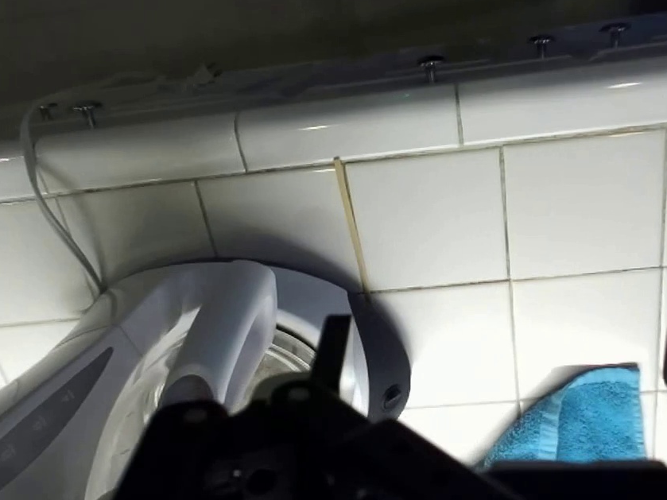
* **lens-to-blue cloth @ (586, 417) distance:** 0.454 metres
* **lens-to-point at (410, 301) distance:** 0.451 metres
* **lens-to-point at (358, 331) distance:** 0.437 metres
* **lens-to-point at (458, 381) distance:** 0.472 metres
